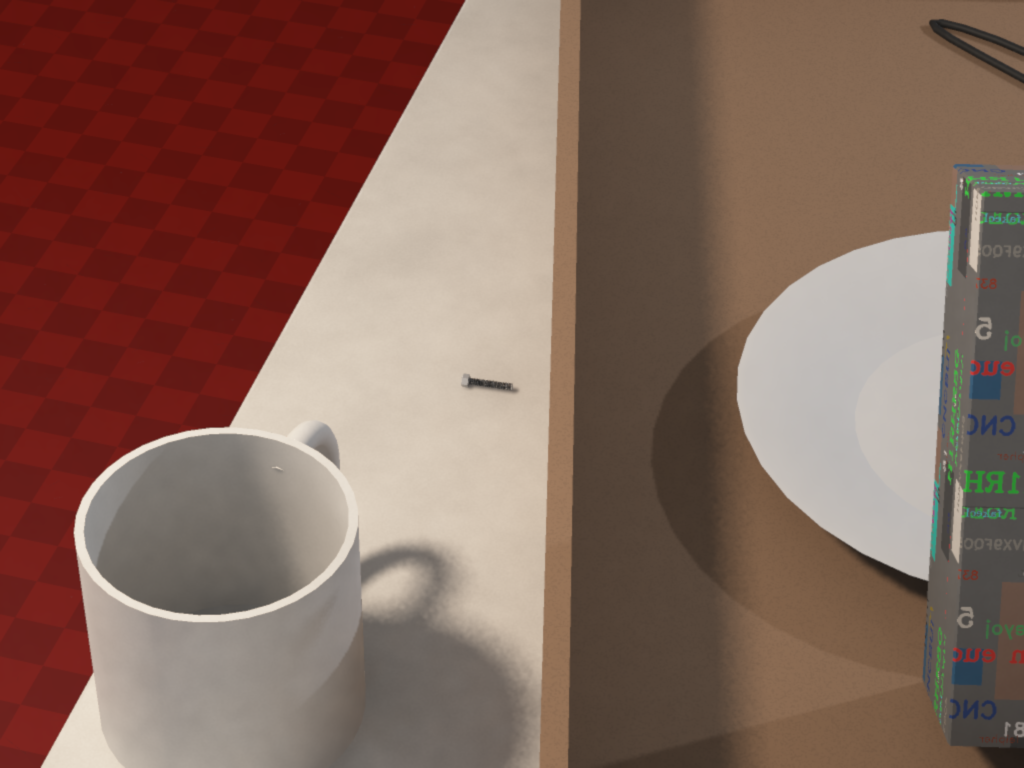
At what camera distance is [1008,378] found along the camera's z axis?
2.621 ft

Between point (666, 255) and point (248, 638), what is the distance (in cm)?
33.6

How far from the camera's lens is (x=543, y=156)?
1.129m

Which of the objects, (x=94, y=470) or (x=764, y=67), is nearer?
(x=764, y=67)

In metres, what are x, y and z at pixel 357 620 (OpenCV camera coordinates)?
(-0.051, 0.078, 0.843)

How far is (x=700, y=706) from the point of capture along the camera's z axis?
34.52 inches

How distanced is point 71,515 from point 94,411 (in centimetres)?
12.1

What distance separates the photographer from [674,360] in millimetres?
1018

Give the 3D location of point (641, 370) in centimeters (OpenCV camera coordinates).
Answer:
(5.1, -0.5, 101.3)

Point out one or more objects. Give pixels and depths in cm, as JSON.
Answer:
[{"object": "mug", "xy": [221, 558], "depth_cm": 89.6}]

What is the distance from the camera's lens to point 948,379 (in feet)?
2.769

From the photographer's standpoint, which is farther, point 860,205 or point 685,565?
point 860,205

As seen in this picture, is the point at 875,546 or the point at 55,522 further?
the point at 55,522

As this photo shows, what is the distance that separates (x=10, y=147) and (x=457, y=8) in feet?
1.539

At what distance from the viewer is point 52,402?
206.0 centimetres

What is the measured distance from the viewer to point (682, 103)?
115.6 centimetres

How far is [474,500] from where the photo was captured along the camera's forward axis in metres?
0.959

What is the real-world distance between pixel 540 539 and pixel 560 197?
0.438 ft
